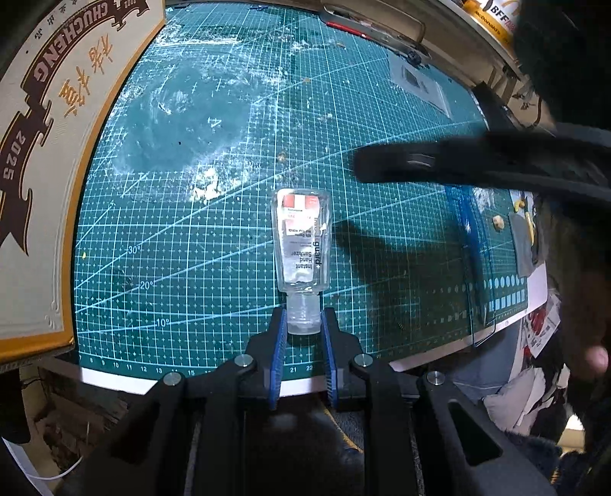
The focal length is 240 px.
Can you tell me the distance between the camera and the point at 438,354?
168 millimetres

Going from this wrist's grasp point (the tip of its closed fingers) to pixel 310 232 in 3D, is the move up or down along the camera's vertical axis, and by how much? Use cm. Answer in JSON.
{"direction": "up", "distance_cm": 4.9}

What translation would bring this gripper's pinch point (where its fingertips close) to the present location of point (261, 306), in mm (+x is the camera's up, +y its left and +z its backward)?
(5, 25, -5)

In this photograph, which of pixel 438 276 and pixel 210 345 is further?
pixel 438 276

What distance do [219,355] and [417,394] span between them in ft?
0.351

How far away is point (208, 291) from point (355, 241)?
0.101 metres

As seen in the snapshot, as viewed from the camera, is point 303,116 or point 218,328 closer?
point 218,328

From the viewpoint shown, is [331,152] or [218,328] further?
[331,152]

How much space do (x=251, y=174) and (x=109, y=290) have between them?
4.76 inches

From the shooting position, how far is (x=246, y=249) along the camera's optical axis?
139mm

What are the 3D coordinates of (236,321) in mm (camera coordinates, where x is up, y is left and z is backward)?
(-39, 40, -130)

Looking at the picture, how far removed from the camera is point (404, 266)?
169 mm

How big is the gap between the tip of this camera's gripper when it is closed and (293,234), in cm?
4.9

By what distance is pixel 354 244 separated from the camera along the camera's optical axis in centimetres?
15.9

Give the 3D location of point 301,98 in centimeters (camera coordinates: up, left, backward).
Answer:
(13.4, 0.3, -16.8)

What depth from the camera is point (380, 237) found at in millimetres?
166

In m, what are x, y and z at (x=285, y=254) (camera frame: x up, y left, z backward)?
(0.001, 0.011, -0.138)

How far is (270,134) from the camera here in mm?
154

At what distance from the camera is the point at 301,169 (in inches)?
6.19

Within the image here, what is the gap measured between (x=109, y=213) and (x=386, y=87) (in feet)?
0.982

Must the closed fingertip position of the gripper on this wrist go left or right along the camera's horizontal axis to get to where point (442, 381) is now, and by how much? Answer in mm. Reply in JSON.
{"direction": "right", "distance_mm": 50}

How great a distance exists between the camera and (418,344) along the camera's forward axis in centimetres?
16.3

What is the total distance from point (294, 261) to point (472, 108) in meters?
0.458

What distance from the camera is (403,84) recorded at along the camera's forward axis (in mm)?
220

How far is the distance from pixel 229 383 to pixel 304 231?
0.098 m

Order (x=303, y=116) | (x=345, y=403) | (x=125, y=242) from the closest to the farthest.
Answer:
(x=345, y=403) < (x=125, y=242) < (x=303, y=116)

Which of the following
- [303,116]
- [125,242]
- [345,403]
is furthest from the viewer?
[303,116]
